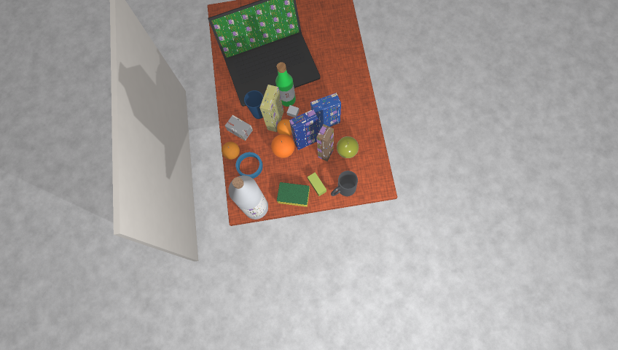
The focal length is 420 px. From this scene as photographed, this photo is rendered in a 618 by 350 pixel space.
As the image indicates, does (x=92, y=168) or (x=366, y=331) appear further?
(x=92, y=168)

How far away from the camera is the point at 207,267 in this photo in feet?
6.81

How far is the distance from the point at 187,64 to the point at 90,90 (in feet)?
1.85

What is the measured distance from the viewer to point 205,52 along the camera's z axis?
244.1 centimetres

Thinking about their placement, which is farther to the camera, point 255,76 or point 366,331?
point 366,331

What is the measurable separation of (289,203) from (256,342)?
860 millimetres

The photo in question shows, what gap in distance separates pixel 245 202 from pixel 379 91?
52.25 inches

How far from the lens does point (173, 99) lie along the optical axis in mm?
2103

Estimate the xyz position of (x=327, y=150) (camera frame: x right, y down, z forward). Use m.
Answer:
(0.062, -0.082, 1.418)

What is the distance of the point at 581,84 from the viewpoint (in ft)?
7.46

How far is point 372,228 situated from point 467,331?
632 millimetres

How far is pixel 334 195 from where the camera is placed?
4.754ft

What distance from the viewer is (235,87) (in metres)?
1.61

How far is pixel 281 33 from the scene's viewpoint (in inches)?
64.52

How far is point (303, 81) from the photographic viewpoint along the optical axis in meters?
1.61

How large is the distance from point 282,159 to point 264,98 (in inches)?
9.49

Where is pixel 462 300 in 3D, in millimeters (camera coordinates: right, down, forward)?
(717, 584, 1977)

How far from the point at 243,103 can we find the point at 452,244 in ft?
3.99

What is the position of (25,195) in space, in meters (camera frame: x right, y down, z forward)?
(-1.494, 0.110, 2.231)

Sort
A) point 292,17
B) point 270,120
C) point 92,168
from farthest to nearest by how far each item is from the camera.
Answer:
point 92,168 > point 292,17 > point 270,120

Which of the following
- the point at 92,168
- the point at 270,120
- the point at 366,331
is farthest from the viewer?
the point at 92,168

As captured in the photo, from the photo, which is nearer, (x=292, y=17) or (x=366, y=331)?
(x=292, y=17)

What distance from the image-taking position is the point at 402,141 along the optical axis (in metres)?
2.23
